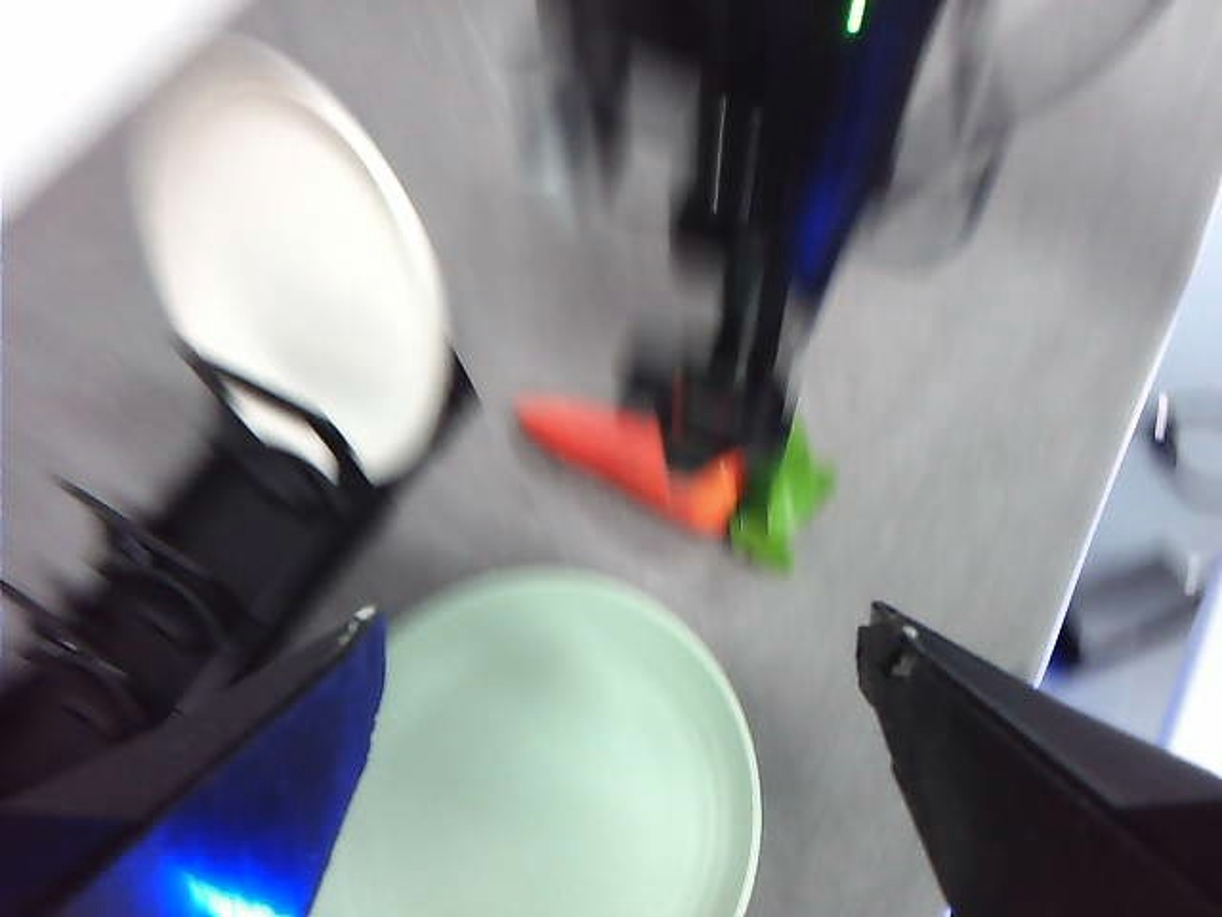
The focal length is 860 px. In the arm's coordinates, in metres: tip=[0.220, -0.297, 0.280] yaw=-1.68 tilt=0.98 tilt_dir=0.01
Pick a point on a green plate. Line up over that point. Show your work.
Green plate: pixel (556, 747)
Spot straight below the gripper: (746, 895)
Offset right in the image ≈ -0.080 m
Offset up in the image ≈ 0.063 m
Image right, in the arm's axes = (cos(yaw), sin(yaw)) = (cos(-1.68), sin(-1.68)) = (-0.109, -0.994)
Image up, in the arm's axes = (-sin(yaw), cos(yaw)) = (0.994, -0.109)
Move = offset right × image right + offset up × image up = -0.080 × (-0.109, -0.994) + 0.063 × (0.994, -0.109) = (0.071, 0.073) m
New position = tip + move = (0.220, -0.297) + (0.071, 0.073) = (0.291, -0.224) m
Distance to move = √(0.071² + 0.073²) = 0.102 m
Lined up to begin with (within 0.02 m)? 0.102 ≥ 0.02, so no
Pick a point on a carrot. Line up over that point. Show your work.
Carrot: pixel (621, 446)
Spot straight below the gripper: (746, 895)
Offset right in the image ≈ -0.044 m
Offset up in the image ≈ 0.202 m
Image right, in the arm's axes = (cos(yaw), sin(yaw)) = (cos(-1.68), sin(-1.68)) = (-0.109, -0.994)
Image up, in the arm's axes = (-sin(yaw), cos(yaw)) = (0.994, -0.109)
Move = offset right × image right + offset up × image up = -0.044 × (-0.109, -0.994) + 0.202 × (0.994, -0.109) = (0.206, 0.022) m
New position = tip + move = (0.220, -0.297) + (0.206, 0.022) = (0.426, -0.275) m
Distance to move = √(0.206² + 0.022²) = 0.207 m
Lined up to begin with (within 0.02 m)? 0.207 ≥ 0.02, so no
